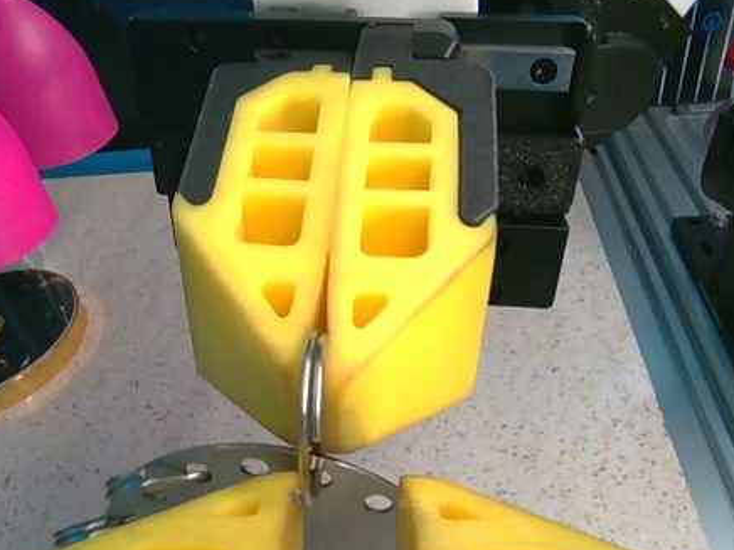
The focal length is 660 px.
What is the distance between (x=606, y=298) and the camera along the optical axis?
19.40 inches

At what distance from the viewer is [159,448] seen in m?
0.426

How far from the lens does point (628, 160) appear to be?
2.087 ft

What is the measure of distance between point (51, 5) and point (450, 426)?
23.94 inches

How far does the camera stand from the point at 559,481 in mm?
379

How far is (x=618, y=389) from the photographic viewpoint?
42.6 centimetres

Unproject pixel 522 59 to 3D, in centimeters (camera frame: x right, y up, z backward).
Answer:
(3.4, 4.7, -14.4)

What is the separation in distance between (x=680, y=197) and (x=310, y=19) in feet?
1.744

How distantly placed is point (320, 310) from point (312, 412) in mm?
15

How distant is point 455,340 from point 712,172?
0.380 metres

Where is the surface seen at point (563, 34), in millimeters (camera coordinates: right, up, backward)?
(43, 52, -144)

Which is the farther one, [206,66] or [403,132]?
[206,66]

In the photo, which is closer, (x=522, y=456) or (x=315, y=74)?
(x=315, y=74)

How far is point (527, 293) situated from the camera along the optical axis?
0.164m

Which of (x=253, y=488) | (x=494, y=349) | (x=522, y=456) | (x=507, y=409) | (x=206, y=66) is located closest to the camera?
(x=253, y=488)

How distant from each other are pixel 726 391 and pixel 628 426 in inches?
2.83

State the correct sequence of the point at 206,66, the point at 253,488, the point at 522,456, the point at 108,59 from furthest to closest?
the point at 108,59 → the point at 522,456 → the point at 206,66 → the point at 253,488

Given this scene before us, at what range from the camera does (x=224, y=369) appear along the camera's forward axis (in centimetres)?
10.2

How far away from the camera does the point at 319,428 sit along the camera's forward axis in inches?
3.32

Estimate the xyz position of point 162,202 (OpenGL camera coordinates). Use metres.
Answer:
(-0.211, 0.074, -0.667)

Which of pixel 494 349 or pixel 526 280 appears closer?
pixel 526 280

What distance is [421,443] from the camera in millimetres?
409
